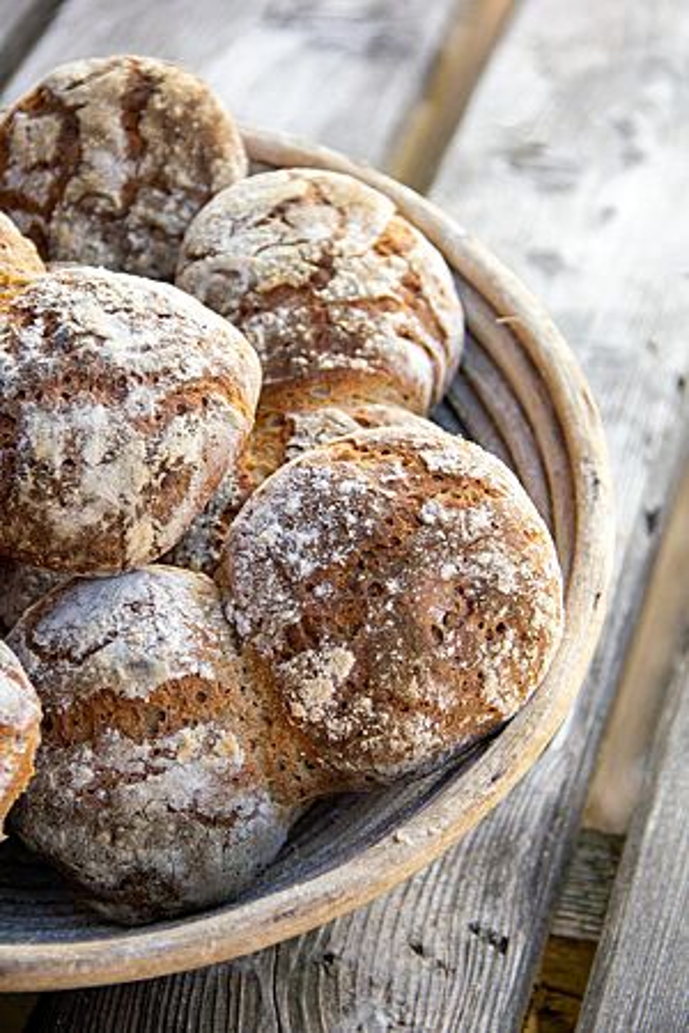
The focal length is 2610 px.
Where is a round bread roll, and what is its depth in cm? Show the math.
Position in the image: (393, 597)
Edges: (366, 432), (421, 767)
Span in pixels = sqrt((421 - 366)^2 + (767 - 432)^2) = 339 px
Actual span: about 9.5 cm
Distance = focal length * actual span / span in pixels = 2610 * 9.5 / 339 = 73.1 cm
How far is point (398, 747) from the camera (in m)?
0.73
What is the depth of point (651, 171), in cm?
108.0
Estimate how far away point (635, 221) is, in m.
1.05
